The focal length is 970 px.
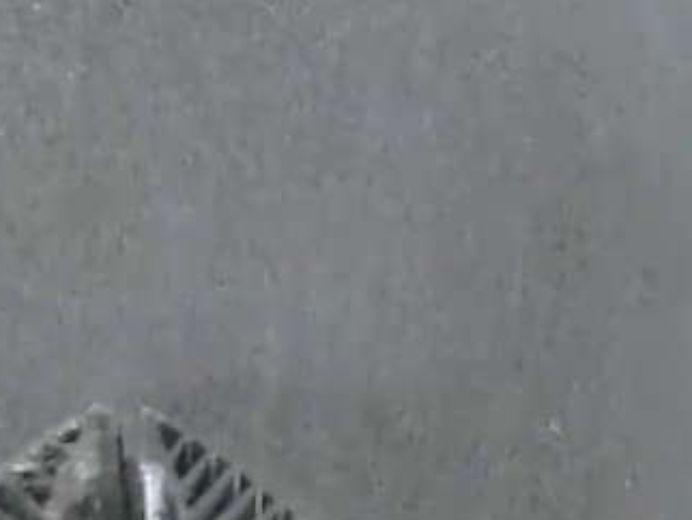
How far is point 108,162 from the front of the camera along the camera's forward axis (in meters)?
0.146

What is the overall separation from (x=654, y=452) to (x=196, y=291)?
0.278ft

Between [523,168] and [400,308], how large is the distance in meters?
0.035

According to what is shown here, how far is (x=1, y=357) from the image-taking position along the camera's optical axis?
134mm

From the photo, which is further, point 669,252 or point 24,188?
point 669,252

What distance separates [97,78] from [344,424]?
6.6 cm

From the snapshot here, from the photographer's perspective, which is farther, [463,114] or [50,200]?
[463,114]

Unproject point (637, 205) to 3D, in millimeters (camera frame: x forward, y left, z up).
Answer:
(184, -51, 9)

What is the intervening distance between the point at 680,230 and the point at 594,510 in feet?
0.174

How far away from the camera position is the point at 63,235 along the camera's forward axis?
141mm

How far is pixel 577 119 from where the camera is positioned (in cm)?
18.2

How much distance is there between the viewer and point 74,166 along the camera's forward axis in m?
0.144

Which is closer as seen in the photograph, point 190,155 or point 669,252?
point 190,155

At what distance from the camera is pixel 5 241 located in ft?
0.451

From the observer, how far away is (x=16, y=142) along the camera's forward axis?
0.141m

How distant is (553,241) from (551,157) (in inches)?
0.59

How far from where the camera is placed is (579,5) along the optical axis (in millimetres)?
186

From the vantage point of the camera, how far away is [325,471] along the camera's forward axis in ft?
0.494

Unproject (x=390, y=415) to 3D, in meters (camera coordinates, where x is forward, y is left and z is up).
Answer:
(0.157, -0.007, -0.025)

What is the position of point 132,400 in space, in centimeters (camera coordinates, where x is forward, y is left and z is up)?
(14.0, 3.1, -2.1)
